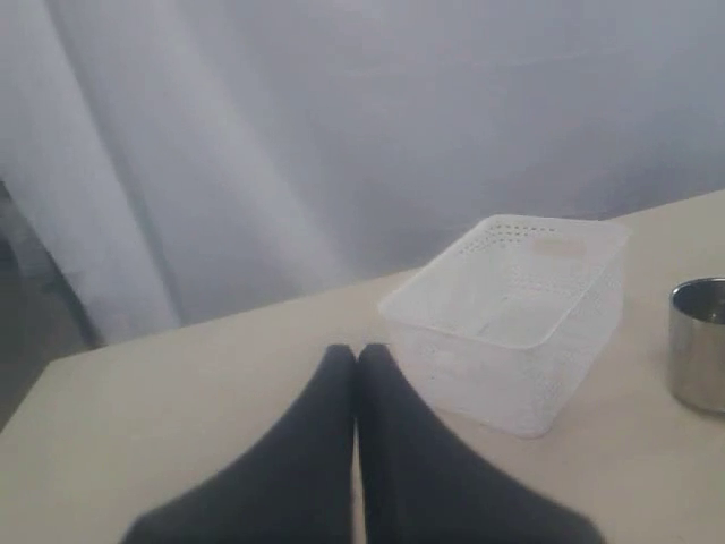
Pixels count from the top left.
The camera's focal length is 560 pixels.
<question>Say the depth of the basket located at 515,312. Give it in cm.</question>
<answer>58.4</answer>
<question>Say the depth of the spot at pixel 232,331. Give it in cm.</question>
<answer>66.3</answer>
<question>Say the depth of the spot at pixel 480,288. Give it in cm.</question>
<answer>58.7</answer>
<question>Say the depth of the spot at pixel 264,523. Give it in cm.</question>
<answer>5.4</answer>
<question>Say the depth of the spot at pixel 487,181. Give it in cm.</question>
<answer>96.2</answer>
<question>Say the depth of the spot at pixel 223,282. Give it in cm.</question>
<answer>96.0</answer>
